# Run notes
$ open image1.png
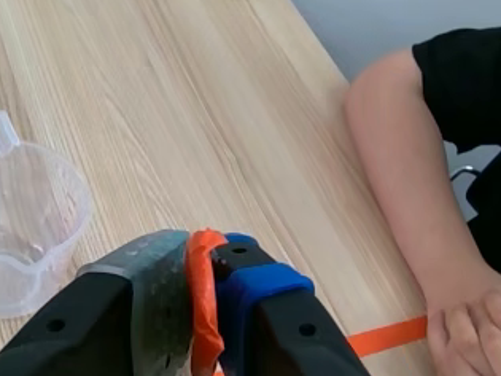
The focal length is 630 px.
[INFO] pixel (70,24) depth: 637 mm
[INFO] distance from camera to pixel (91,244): 472 mm
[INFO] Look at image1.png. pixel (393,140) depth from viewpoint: 629 mm
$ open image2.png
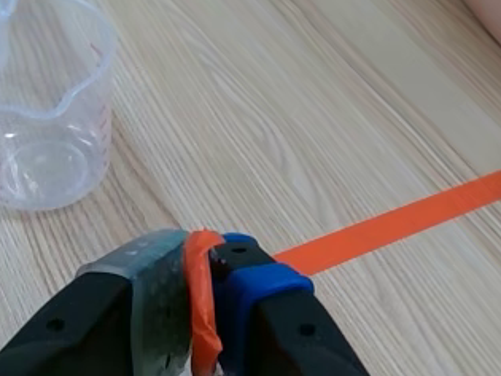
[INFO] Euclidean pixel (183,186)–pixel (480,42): 292 mm
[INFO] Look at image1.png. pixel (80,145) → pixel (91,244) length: 103 mm
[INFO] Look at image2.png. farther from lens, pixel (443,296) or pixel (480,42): pixel (480,42)
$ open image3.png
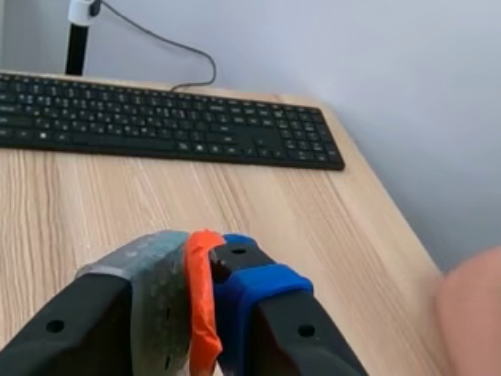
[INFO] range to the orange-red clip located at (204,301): 109 mm
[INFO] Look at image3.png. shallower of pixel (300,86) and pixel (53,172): pixel (53,172)
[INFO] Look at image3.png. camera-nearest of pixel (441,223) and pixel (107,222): pixel (107,222)
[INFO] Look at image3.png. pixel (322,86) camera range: 888 mm
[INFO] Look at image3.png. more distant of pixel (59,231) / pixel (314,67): pixel (314,67)
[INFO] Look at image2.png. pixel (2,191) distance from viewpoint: 317 mm
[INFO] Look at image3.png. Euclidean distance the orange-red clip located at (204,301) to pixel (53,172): 559 mm
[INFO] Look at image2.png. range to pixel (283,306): 97 mm
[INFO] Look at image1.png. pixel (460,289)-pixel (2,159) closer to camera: pixel (2,159)
